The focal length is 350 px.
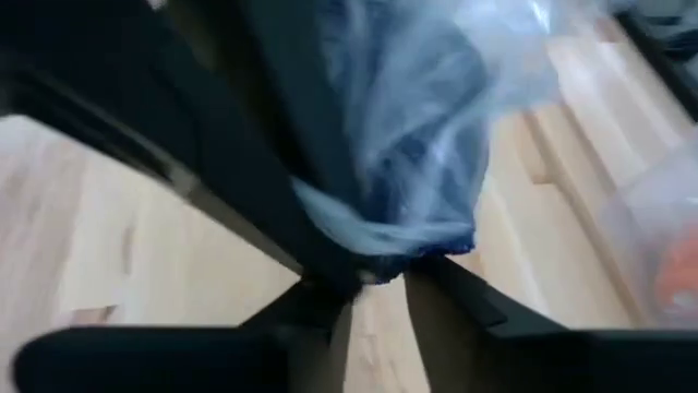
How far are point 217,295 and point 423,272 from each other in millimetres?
219

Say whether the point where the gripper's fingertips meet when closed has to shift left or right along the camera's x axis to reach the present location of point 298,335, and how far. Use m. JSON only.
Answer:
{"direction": "left", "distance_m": 0.016}

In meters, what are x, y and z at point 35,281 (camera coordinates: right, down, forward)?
(-0.228, 0.064, 0.257)

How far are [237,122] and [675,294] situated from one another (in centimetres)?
35.4

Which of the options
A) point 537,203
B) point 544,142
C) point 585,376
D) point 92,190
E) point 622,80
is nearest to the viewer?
point 585,376

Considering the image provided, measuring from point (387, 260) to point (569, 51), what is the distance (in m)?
0.49

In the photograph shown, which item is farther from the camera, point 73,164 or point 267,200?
point 73,164

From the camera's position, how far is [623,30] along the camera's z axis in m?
0.47

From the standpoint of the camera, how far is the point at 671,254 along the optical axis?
0.28 meters

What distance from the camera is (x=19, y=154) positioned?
30.5cm

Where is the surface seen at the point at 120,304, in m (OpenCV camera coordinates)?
(-0.165, 0.080, 0.254)

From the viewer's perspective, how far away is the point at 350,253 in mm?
66

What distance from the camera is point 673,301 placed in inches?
10.62

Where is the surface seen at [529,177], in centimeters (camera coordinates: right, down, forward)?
(17.5, -1.6, 33.9)

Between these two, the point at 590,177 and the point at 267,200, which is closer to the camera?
the point at 267,200

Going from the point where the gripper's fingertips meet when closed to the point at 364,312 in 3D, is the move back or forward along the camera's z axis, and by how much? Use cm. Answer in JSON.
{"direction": "forward", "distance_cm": 15.7}

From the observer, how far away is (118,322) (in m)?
0.25

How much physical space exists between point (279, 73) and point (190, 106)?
0.01 metres

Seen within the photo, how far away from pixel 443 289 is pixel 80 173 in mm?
340

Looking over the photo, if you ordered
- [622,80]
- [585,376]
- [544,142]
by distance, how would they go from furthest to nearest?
1. [622,80]
2. [544,142]
3. [585,376]

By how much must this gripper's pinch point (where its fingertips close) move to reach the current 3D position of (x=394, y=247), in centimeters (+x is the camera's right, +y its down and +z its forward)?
(-0.2, -0.8, -4.1)

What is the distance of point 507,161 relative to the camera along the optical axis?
0.35m

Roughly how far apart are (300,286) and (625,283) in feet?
1.10

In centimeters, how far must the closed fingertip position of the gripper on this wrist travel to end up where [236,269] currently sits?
19.6

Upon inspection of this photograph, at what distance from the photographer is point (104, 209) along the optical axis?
288mm

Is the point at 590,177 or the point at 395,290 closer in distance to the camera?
the point at 395,290

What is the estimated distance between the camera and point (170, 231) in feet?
0.93
